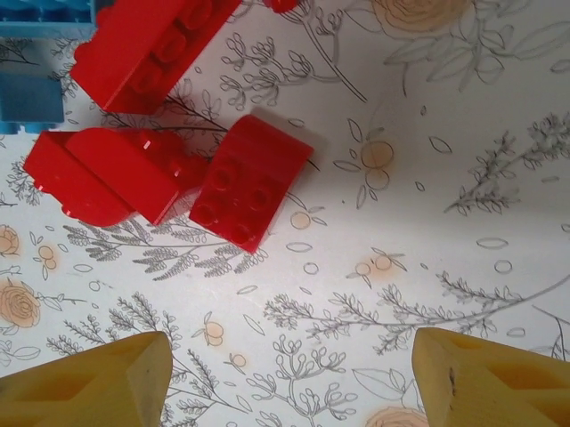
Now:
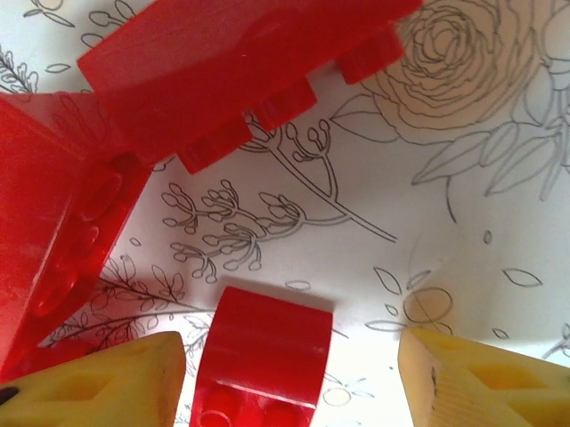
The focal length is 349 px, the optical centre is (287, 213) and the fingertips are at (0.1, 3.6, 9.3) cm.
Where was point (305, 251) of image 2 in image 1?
[307, 98]
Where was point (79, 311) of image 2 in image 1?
[140, 116]
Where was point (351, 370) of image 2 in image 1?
[315, 200]
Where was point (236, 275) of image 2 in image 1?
[258, 107]
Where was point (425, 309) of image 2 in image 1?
[374, 157]
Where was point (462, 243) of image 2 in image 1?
[407, 112]
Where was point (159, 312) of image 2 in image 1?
[196, 127]
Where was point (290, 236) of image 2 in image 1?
[301, 85]
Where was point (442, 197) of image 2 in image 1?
[400, 76]
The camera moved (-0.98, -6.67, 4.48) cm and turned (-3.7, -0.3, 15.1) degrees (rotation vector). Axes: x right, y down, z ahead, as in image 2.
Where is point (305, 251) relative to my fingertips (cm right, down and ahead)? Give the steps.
Same point in image 1: (307, 98)
Lens distortion: small
Without the rotation = (307, 98) rotated by (3.7, 0.3, -15.1) degrees = (275, 71)
Parallax in y = 71 − 251 = -180 px
Pixels from centre = 71 − 213 = -142 px
Depth = (focal length × move down − pixels from centre × move ahead) / parallax = (349 × (-6.67) − (-142) × 4.48) / (-180) = (-2327.83 − (-636.16)) / (-180) = -1691.67 / (-180) = 9.4 cm
Right of the camera = (x − centre x) × depth / focal length = (305 − 287) × 9.4 / 349 = 0.5 cm
Down from the camera = (y − centre y) × depth / focal length = (251 − 213) × 9.4 / 349 = 1.0 cm
From the fingertips = (right, down, depth) − fingertips = (0.5, 1.0, 9.4) − (0.1, 3.6, 9.3) = (0.4, -2.6, 0.1) cm
Would closing now pinch that exact spot? no
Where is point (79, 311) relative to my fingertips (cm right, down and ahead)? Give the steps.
Same point in image 1: (140, 116)
Lens distortion: small
Without the rotation = (140, 116) rotated by (3.7, 0.3, -15.1) degrees = (116, 134)
Parallax in y = 134 − 311 = -177 px
Pixels from centre = 134 − 213 = -79 px
Depth = (focal length × move down − pixels from centre × move ahead) / parallax = (349 × (-6.67) − (-79) × 4.48) / (-177) = (-2327.83 − (-353.92)) / (-177) = -1973.91 / (-177) = 11.2 cm
Right of the camera = (x − centre x) × depth / focal length = (79 − 287) × 11.2 / 349 = -6.7 cm
Down from the camera = (y − centre y) × depth / focal length = (311 − 213) × 11.2 / 349 = 3.1 cm
From the fingertips = (right, down, depth) − fingertips = (-6.7, 3.1, 11.2) − (0.1, 3.6, 9.3) = (-6.8, -0.5, 1.9) cm
Would closing now pinch that exact spot? no
